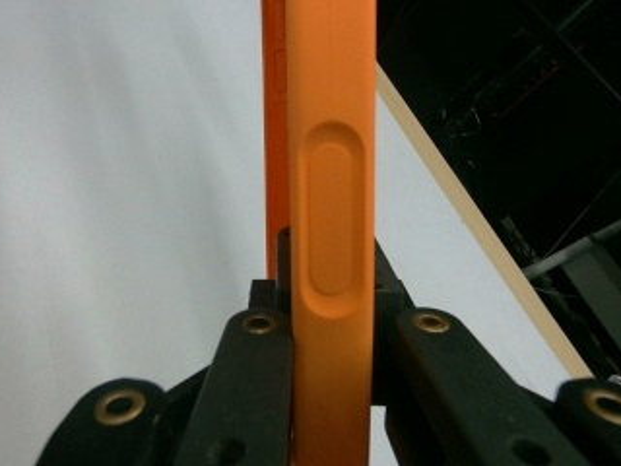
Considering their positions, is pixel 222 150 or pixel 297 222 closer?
pixel 297 222

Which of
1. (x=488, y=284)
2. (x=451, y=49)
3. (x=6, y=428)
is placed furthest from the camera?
(x=451, y=49)

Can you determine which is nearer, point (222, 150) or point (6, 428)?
point (6, 428)

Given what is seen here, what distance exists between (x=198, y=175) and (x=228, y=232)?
0.044m

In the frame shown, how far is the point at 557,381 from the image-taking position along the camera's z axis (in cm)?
36.3

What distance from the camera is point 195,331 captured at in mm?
208

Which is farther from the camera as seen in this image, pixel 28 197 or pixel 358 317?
pixel 28 197

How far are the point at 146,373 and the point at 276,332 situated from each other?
0.455 ft

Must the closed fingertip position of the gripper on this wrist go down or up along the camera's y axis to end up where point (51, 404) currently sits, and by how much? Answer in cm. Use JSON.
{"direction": "down", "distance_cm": 5.9}

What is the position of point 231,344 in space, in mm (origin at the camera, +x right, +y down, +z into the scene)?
(-13, 18, 67)

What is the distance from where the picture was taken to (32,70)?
0.783 ft

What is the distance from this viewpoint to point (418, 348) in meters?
0.066

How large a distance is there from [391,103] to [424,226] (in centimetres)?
23.4

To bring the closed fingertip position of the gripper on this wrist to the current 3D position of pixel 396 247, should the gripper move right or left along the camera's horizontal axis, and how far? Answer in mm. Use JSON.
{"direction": "right", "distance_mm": 67}

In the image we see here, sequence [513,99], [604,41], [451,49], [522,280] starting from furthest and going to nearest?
[513,99], [604,41], [451,49], [522,280]

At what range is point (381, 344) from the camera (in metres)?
0.077

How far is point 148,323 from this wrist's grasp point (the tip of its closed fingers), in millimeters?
120

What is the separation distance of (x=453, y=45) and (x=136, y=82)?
1391 millimetres

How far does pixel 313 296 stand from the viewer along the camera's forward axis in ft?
0.217

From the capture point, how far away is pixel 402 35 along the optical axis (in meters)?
1.501

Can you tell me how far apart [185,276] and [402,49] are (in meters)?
1.518

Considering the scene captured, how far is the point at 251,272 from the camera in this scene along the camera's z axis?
0.247 meters

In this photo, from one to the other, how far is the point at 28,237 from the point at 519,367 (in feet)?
1.154

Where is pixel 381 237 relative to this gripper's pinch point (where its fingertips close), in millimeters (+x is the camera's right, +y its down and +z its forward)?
(54, -4, 227)

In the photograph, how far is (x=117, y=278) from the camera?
7.86 inches

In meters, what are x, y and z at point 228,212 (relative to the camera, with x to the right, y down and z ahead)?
(-0.052, -0.013, 0.264)

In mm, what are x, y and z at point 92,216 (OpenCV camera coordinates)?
(-113, -9, 210)
